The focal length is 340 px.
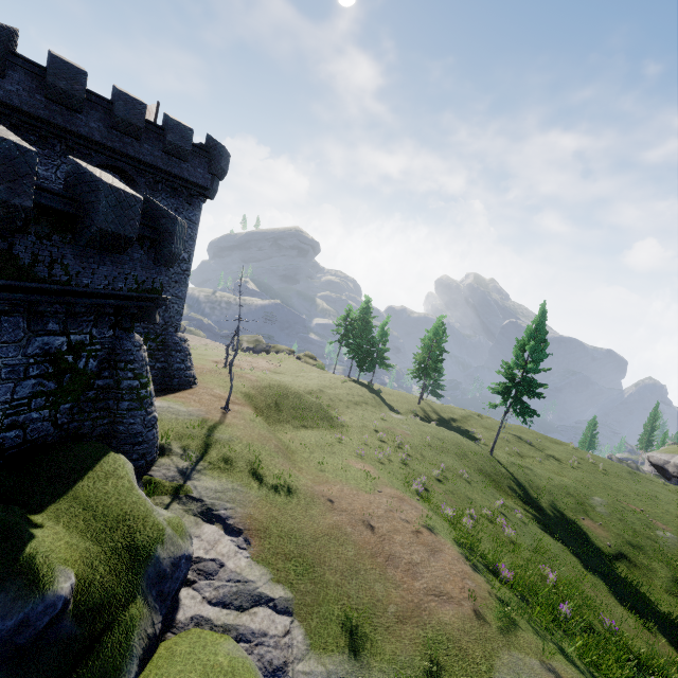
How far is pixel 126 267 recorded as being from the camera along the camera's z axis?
37.3 ft

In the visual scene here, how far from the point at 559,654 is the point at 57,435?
1704 centimetres

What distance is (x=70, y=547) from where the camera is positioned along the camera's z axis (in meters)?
8.24

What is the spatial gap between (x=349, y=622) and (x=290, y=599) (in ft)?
6.01

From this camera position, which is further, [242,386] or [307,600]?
[242,386]

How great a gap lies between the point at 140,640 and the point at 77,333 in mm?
8603

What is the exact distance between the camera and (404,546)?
13000mm

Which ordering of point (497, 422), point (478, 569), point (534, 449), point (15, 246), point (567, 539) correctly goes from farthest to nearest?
1. point (497, 422)
2. point (534, 449)
3. point (567, 539)
4. point (478, 569)
5. point (15, 246)

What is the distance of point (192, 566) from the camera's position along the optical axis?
10188mm

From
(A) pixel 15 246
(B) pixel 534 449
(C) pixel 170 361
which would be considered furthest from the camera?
(B) pixel 534 449

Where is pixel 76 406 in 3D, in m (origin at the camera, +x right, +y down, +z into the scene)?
(-8.85, 2.27, 11.44)

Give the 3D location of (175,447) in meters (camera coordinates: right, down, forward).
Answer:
(-7.21, 4.78, 14.93)

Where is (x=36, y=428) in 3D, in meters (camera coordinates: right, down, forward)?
(-9.21, 2.73, 10.33)

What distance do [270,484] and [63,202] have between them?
1215 cm

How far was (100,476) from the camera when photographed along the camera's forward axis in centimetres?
1027

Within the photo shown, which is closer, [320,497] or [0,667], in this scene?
[0,667]

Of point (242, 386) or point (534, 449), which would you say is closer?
point (242, 386)

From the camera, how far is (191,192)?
20.9m

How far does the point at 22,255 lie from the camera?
8.41 metres

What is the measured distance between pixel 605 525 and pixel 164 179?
40.7 meters

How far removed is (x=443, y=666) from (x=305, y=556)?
485 cm

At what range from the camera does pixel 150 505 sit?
32.7ft

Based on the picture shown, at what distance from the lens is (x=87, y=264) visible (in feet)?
33.0
